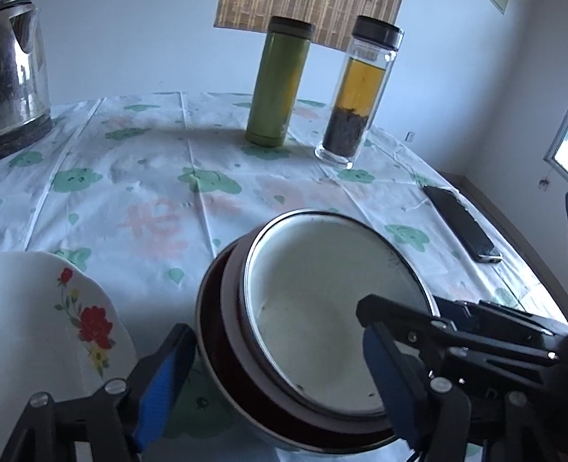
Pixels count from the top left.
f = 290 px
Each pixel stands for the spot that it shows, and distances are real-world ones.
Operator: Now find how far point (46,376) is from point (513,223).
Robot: They're about 352.4 centimeters apart.
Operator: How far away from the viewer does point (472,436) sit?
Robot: I'd say 5.3 centimeters.
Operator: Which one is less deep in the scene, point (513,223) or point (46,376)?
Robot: Point (46,376) is closer.
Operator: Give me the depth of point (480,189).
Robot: Approximately 278.0 centimeters.
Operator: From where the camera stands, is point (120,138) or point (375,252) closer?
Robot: Point (375,252).
